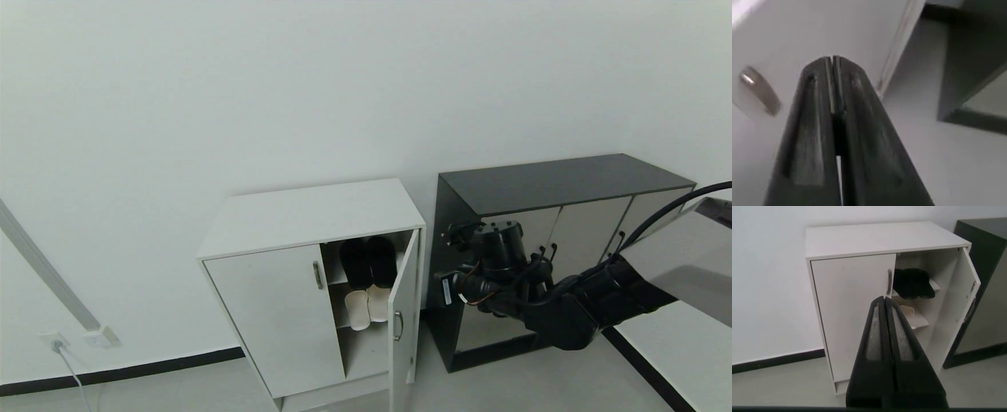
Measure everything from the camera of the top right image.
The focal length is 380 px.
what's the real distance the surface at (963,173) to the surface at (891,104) 25.9 centimetres.
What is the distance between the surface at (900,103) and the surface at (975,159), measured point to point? 24.5 centimetres.
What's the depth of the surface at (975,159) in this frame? 107.1 centimetres.
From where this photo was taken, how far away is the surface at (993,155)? 107.9 centimetres.
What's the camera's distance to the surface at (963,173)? 106.0 centimetres.
